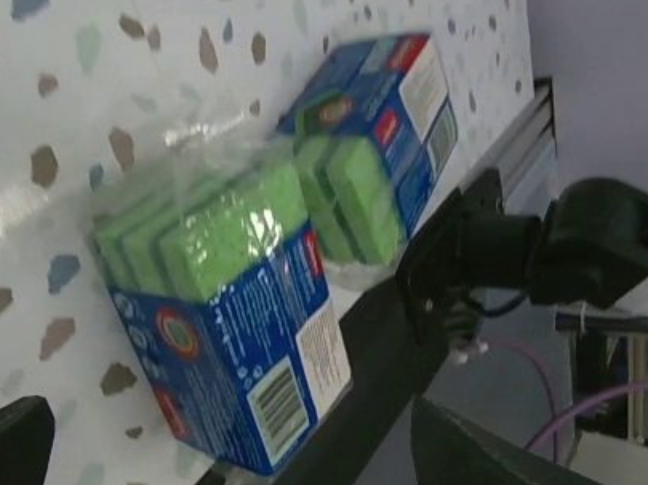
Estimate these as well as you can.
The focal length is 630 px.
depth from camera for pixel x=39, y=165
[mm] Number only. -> 234
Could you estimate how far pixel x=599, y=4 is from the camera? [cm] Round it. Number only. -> 69
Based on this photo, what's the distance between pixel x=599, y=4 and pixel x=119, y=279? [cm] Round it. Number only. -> 62
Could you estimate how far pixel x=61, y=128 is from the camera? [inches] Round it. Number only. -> 10
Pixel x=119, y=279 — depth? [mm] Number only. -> 251
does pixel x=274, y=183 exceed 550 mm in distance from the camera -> no
